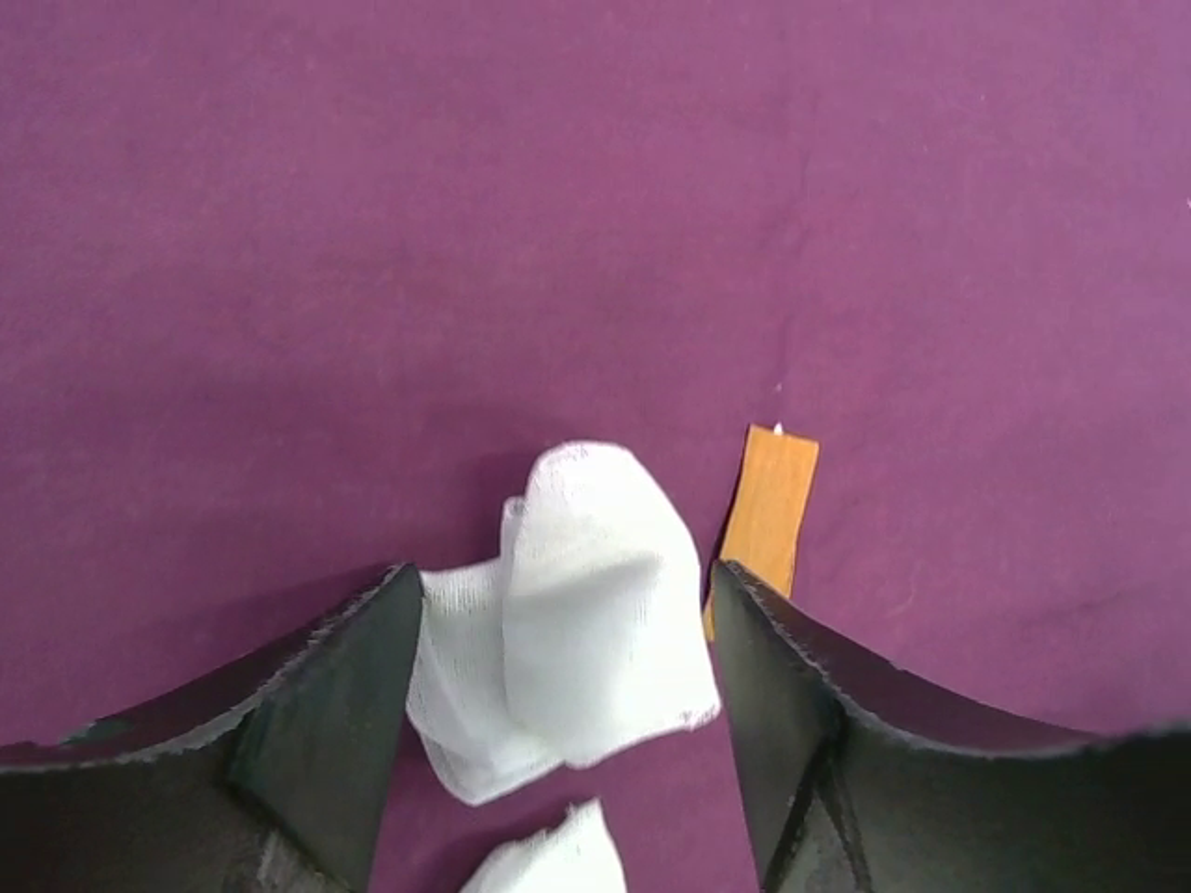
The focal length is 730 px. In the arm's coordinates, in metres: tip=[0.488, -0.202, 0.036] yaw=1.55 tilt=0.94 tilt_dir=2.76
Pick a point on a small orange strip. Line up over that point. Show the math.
Small orange strip: pixel (767, 512)
Going straight down, the gripper lands at: (567, 572)
Offset right in the picture ≈ 0.064 m
Offset up in the picture ≈ 0.009 m
Picture right, in the arm's axes = (cos(yaw), sin(yaw)) = (cos(1.55), sin(1.55)) = (0.021, 1.000)
Picture up, in the arm's axes = (-sin(yaw), cos(yaw)) = (-1.000, 0.021)
Move = offset right × picture right + offset up × picture up = 0.064 × (0.021, 1.000) + 0.009 × (-1.000, 0.021) = (-0.008, 0.064) m
New position = tip + move = (0.488, -0.202) + (-0.008, 0.064) = (0.480, -0.138) m
Length of the move = √((-0.008)² + 0.064²) = 0.064 m
Lined up already (within 0.02 m)? 0.064 ≥ 0.02, so no
